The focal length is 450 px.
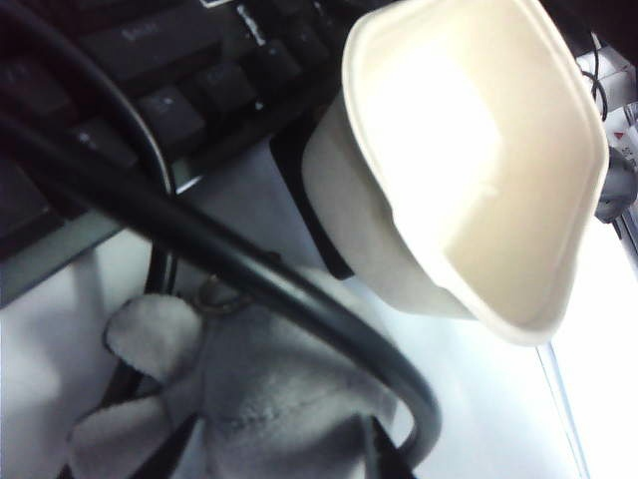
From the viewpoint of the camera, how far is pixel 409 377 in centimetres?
8.8

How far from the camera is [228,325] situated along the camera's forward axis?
9.7 centimetres

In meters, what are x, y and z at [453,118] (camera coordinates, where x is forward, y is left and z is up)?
(0.237, -0.065, 0.064)

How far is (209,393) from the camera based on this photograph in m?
0.091

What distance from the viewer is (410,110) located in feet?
0.701

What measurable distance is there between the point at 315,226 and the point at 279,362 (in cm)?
10.9

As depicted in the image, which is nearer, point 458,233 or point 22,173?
point 22,173

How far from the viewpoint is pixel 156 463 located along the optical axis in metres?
0.079

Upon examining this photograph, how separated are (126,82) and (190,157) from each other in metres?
0.027

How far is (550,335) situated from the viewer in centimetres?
14.0

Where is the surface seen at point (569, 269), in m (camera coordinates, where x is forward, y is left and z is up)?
(0.165, -0.088, -0.011)

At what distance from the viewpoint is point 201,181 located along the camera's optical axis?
172 millimetres

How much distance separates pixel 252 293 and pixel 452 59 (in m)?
0.216

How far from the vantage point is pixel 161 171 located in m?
0.116

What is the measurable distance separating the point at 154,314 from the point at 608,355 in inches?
14.44

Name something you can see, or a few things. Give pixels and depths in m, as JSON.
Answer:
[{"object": "lunch box", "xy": [469, 161], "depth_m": 0.236}, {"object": "octopus", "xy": [269, 393], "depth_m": 0.086}]

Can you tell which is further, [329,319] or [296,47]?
[296,47]

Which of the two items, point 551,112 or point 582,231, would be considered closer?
point 582,231
